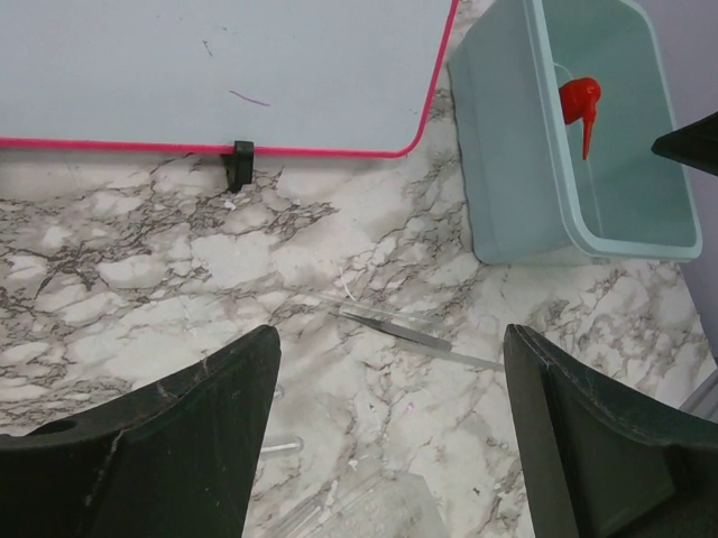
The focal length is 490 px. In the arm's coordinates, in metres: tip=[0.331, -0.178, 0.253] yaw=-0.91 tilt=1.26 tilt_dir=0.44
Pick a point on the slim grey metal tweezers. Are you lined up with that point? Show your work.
Slim grey metal tweezers: pixel (403, 331)
Going straight down, the gripper lands at: (212, 391)
Error right in the image ≈ 0.154 m
Error up in the image ≈ 0.059 m
Image right, in the arm's axes = (cos(yaw), sin(yaw)) = (cos(-0.91), sin(-0.91)) = (0.614, -0.790)
Image up, in the arm's axes = (-sin(yaw), cos(yaw)) = (0.790, 0.614)
Move = error right × image right + error up × image up = 0.154 × (0.614, -0.790) + 0.059 × (0.790, 0.614) = (0.141, -0.085) m
New position = tip + move = (0.331, -0.178) + (0.141, -0.085) = (0.472, -0.263) m
Distance to move = √(0.141² + (-0.085)²) = 0.165 m
Lined up (within 0.02 m)? 0.165 ≥ 0.02, so no
